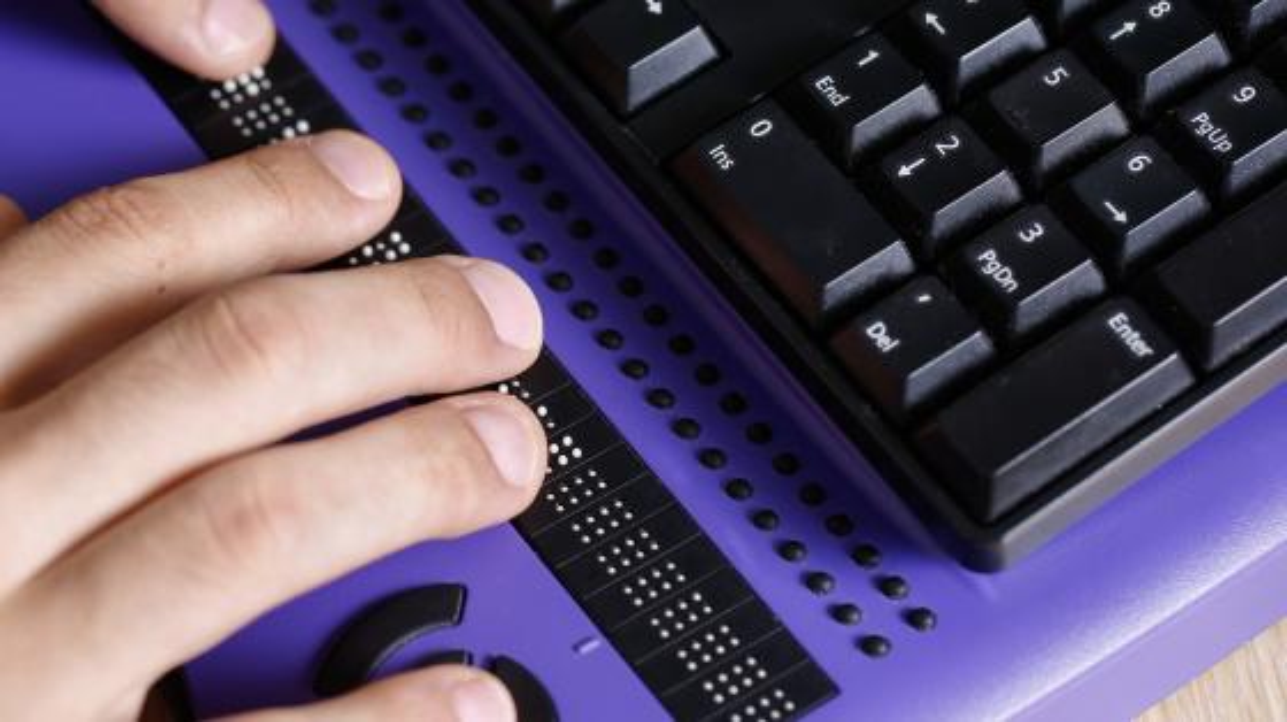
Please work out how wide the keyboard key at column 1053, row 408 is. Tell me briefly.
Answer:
Best guess: 0.015 metres.
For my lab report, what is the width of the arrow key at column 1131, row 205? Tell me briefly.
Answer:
0.017 metres
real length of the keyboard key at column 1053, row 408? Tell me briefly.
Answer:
It comes to about 0.034 metres.
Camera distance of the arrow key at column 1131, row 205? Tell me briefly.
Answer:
It's roughly 0.390 metres from the lens.
